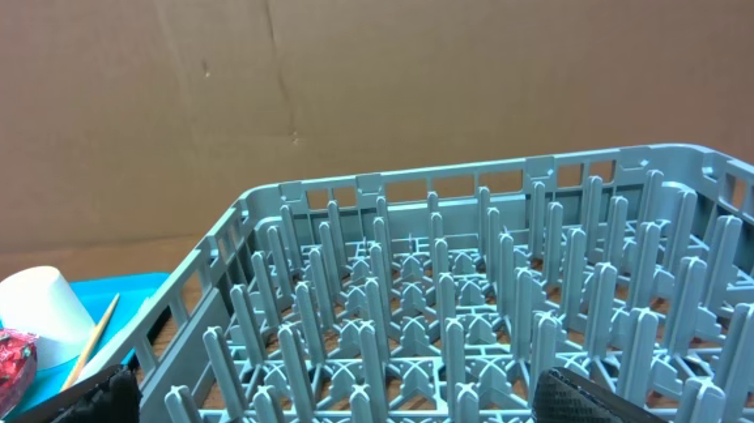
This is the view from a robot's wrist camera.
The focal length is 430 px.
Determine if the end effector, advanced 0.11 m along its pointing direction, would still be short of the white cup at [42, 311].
Yes

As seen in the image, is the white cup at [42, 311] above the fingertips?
Yes

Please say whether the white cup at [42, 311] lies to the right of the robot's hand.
No

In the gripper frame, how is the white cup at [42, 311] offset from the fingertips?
0.285 m left; 0.166 m down; 0.264 m forward

